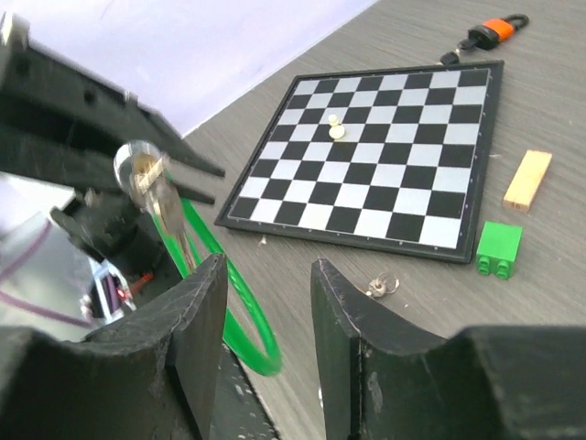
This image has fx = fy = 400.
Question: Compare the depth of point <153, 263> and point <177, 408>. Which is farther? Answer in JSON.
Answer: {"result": "point <153, 263>"}

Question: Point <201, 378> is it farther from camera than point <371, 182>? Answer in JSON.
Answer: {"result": false}

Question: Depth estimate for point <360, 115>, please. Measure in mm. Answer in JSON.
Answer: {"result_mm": 560}

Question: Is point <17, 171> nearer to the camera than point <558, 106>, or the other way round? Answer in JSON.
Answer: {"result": "point <17, 171>"}

